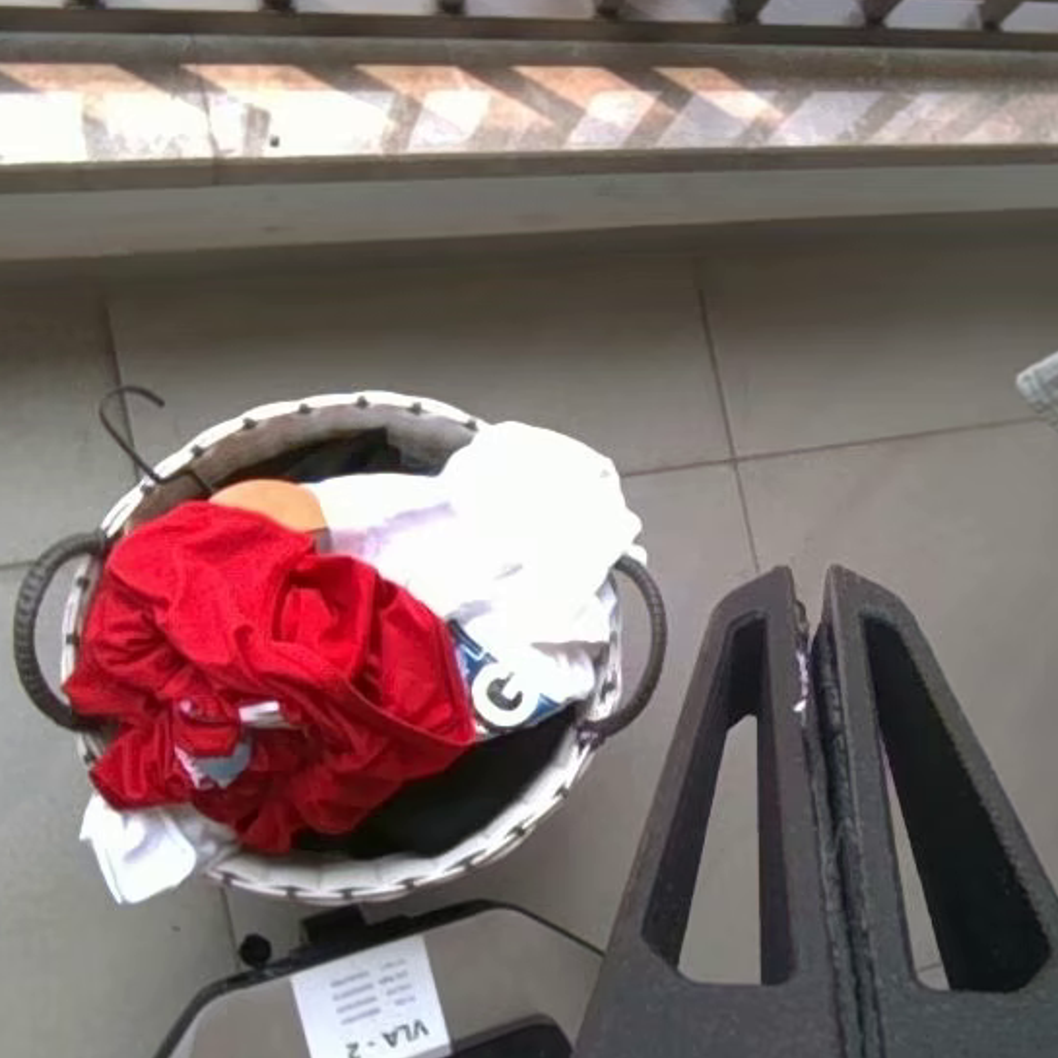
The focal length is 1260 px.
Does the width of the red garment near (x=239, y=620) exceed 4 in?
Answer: Yes
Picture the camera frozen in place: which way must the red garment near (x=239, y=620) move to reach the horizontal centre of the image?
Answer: Right
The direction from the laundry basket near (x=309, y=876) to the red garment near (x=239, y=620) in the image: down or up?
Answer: Up
